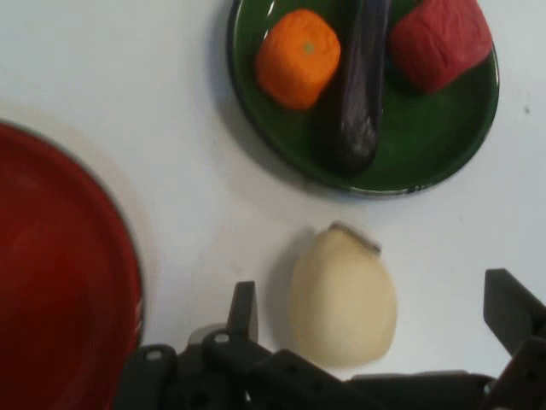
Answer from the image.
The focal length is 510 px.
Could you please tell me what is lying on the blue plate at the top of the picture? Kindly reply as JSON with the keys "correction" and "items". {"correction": "The plate at the top is green, not blue.", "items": ["an orange round fruit-like object", "a long dark purple object resembling an eggplant", "a red rounded object"]}
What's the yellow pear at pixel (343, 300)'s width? 0.071 m
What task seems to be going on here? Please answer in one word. Grasping
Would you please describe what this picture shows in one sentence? A black gripper is positioned around a pale yellowish, rounded object on a white surface, with a red dish to the left and a green plate holding orange, dark purple and red produce-like items above.
